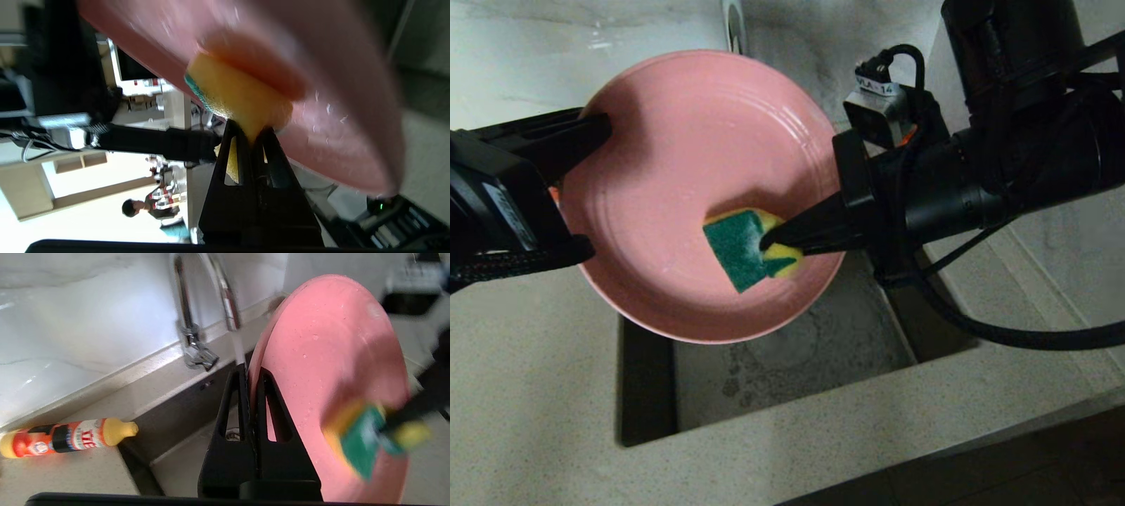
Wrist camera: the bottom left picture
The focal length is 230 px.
the chrome tap at pixel [225, 295] depth value:
28.2 centimetres.
the yellow-capped bottle at pixel [67, 437] camera depth:
39.3 centimetres.
depth reading for the surface at [12, 289]:
31.1 centimetres.
